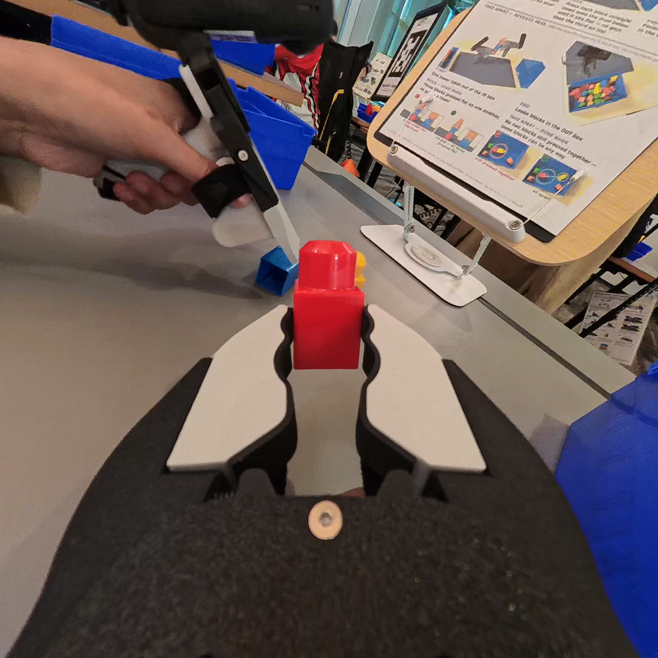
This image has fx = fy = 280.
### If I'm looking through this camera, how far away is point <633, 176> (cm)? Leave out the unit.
29.2

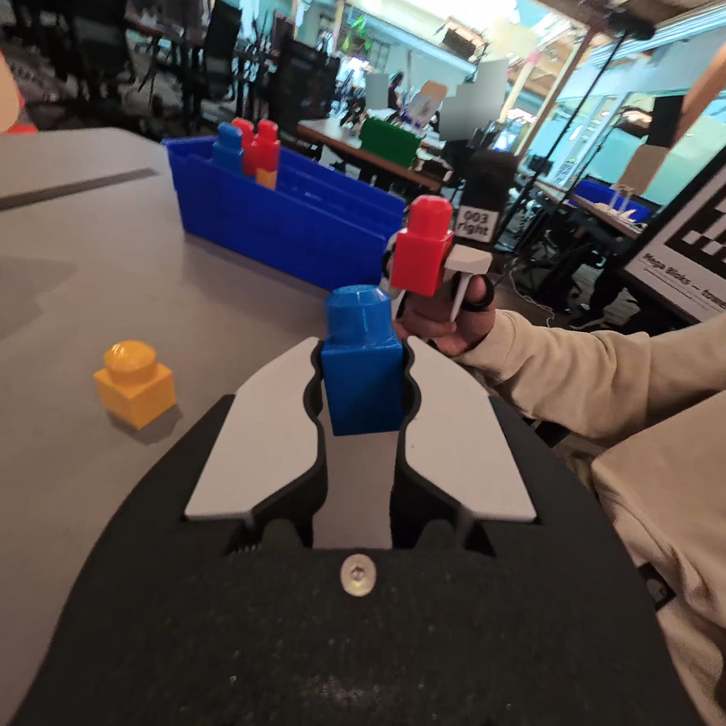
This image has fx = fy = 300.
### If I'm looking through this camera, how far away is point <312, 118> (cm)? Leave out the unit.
236.2

